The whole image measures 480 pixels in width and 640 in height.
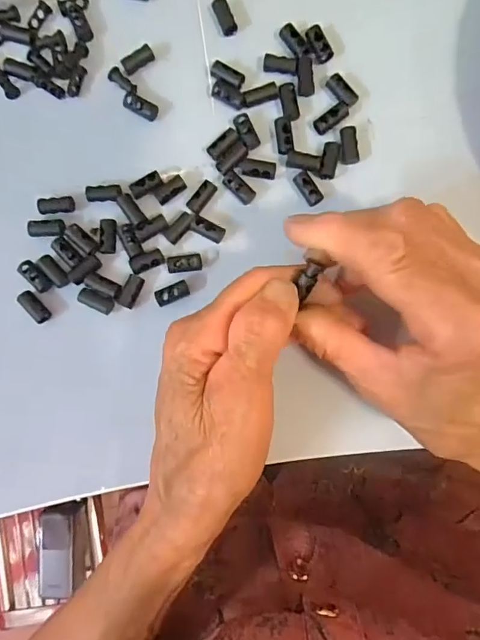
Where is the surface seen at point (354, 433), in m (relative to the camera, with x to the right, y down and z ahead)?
(0.061, 0.061, 0.245)

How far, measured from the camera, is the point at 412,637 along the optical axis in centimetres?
21.0

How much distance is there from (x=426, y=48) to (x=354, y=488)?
1.025ft

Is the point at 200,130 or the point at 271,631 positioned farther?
the point at 200,130

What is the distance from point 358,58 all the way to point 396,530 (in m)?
0.321

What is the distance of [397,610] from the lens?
10.48 inches

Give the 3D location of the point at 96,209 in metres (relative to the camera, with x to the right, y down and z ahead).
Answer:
(-0.078, -0.061, 0.250)

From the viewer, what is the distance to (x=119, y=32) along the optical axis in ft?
0.839

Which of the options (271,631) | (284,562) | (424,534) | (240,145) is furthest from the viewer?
(424,534)

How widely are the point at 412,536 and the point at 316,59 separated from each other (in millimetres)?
330

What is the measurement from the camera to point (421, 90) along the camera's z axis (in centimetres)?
24.7

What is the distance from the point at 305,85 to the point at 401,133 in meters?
0.058

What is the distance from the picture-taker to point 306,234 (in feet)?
0.589

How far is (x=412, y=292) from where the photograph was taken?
16.2 centimetres

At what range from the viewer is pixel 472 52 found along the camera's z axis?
24.4 centimetres

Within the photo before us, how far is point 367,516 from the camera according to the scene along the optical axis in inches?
13.91

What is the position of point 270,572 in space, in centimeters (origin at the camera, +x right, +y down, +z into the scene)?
(2.0, 16.0, 29.1)

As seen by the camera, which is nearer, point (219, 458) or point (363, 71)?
point (219, 458)

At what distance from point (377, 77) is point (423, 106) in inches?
1.16

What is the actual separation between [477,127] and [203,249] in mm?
159

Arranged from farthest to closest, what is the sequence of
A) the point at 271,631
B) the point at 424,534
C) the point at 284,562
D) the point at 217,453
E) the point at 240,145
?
1. the point at 424,534
2. the point at 284,562
3. the point at 240,145
4. the point at 271,631
5. the point at 217,453

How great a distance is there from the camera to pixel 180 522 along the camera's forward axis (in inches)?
7.27

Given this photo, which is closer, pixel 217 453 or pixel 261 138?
pixel 217 453
